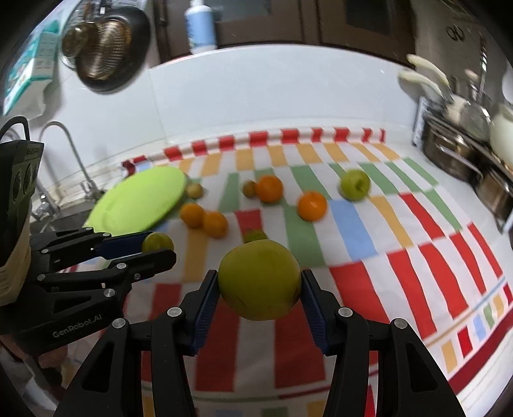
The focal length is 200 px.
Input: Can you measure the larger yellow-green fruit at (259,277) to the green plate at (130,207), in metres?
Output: 0.333
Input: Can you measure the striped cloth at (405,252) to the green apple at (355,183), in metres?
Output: 0.120
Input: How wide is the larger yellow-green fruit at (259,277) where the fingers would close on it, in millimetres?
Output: 45
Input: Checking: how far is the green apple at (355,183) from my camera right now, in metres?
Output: 0.255
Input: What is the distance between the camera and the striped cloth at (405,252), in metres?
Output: 0.201
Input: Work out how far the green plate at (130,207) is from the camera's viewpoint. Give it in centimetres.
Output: 31.8
